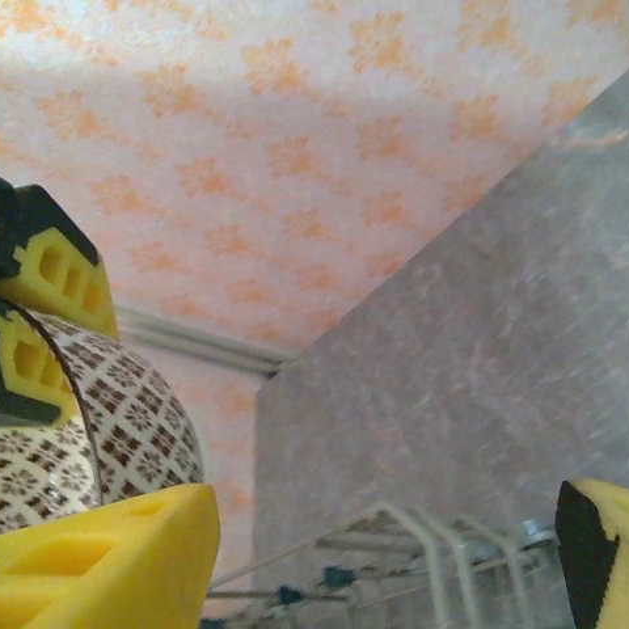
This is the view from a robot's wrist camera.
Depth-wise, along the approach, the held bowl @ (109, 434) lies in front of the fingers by 0.022 metres.
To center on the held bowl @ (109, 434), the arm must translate left.
